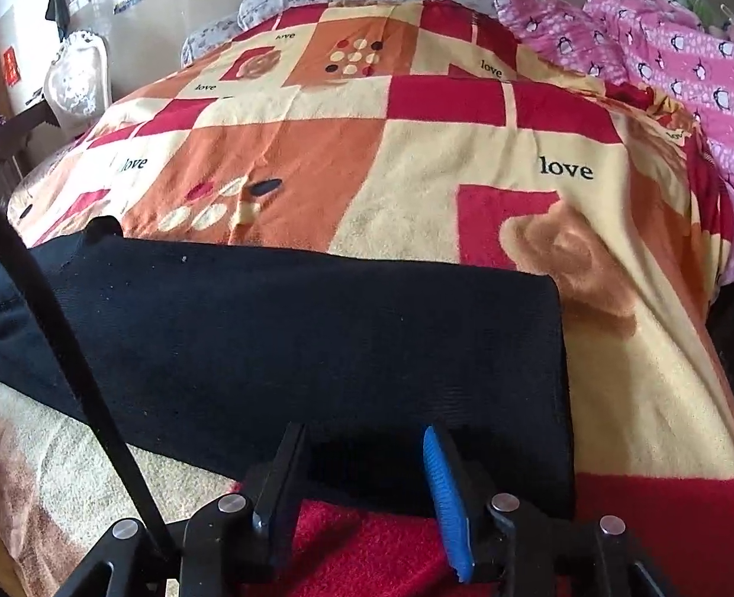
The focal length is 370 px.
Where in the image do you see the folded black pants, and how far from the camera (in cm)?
[270, 348], 14.3 cm

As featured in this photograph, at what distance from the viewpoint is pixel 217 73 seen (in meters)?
0.725

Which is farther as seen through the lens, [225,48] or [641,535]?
[225,48]

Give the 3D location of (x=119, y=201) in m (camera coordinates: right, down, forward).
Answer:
(-0.285, -0.122, 0.346)

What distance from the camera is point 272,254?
190 mm

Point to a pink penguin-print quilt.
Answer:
[714, 87]

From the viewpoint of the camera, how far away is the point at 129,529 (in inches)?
2.22

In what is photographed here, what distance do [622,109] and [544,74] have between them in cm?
25.4

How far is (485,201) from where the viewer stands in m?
0.270

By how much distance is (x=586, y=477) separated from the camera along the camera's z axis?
111 millimetres

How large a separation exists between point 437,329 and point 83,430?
18.5 centimetres

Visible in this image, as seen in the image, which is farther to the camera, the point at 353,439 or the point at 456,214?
the point at 456,214

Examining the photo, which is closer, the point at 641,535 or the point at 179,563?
the point at 179,563

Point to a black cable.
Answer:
(32, 289)

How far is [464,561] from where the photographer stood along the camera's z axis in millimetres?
59

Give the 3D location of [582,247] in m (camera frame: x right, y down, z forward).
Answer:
(0.145, -0.038, 0.215)

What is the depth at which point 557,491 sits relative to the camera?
0.100 meters

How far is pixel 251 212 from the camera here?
0.914ft

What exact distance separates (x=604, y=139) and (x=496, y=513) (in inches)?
15.34

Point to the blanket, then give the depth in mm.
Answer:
(417,170), 310 mm

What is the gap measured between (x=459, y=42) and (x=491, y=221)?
29.28 inches
